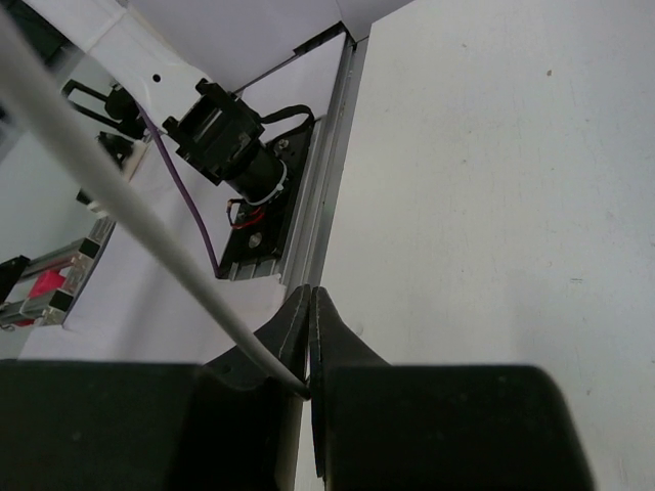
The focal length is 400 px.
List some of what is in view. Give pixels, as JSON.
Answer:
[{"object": "white cord", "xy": [133, 205]}]

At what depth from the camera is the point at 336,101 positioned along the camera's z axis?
0.533 m

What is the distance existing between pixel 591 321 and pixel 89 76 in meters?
2.912

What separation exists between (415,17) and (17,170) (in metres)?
2.201

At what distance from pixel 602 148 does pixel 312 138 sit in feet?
1.063

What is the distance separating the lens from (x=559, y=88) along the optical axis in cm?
32.7

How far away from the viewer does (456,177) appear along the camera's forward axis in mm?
342

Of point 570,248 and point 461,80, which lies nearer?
point 570,248

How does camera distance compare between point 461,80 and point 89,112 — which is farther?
point 89,112

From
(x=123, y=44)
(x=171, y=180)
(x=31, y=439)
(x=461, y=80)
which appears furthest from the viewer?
(x=171, y=180)

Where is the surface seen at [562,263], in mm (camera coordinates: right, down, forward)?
(151, 8, 255)

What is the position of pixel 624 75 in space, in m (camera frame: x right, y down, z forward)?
(0.223, -0.133, 0.298)

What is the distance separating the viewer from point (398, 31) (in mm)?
526

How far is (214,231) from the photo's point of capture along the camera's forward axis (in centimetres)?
53.8

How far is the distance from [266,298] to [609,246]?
289 mm

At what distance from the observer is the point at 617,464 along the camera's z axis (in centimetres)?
19.2

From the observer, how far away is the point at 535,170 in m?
0.302

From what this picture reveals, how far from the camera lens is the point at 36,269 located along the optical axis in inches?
33.10
